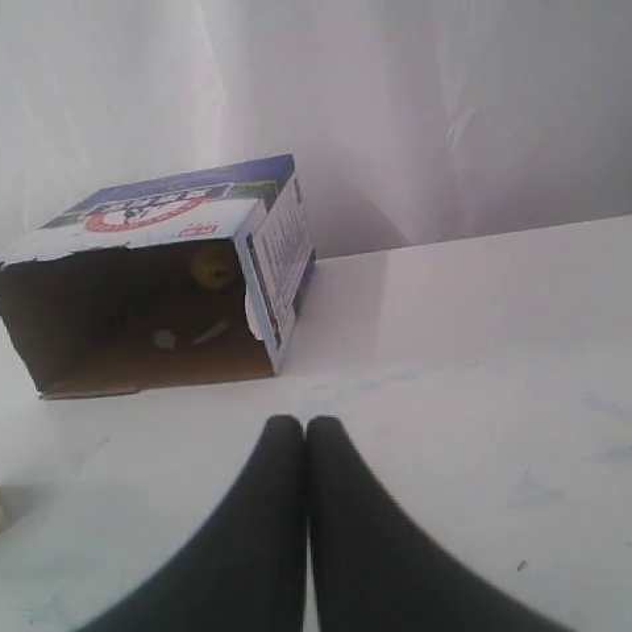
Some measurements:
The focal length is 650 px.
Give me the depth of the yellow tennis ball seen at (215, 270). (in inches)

27.9 inches

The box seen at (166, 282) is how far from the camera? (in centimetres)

78.6 centimetres

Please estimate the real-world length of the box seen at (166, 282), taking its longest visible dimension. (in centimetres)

32.6 centimetres

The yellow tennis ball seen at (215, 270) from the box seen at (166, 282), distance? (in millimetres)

104 millimetres

